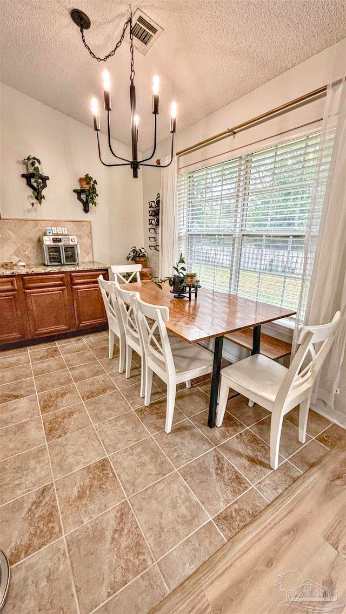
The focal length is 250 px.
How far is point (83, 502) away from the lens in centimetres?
130

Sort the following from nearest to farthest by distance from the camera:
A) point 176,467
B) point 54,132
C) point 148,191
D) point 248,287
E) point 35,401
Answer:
point 176,467
point 35,401
point 248,287
point 54,132
point 148,191

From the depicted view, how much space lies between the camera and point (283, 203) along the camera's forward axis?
207 cm

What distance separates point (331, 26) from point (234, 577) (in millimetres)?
2959

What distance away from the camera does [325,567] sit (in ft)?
3.42

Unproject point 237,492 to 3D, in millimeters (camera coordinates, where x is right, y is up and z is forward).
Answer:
(351, -1018, 1351)

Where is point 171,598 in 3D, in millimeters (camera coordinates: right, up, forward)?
(-5, -1140, 962)

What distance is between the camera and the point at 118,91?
2.53 meters

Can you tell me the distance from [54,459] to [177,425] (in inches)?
32.2

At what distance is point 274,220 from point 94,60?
6.99ft

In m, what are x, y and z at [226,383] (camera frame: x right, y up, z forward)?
(0.36, -0.52, 1.67)

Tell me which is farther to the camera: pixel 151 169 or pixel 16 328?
pixel 151 169

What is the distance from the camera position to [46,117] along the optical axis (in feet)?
10.0

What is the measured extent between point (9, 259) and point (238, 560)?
3594 millimetres

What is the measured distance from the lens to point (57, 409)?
1.98 metres

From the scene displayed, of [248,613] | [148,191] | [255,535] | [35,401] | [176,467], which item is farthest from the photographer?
[148,191]

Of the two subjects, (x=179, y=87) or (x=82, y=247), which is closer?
(x=179, y=87)

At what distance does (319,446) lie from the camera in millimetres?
1639

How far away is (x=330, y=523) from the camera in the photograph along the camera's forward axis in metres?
1.21

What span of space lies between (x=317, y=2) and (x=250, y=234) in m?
1.43

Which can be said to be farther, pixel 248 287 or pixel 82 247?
pixel 82 247

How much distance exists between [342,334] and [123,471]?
1679mm

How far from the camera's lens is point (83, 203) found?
137 inches
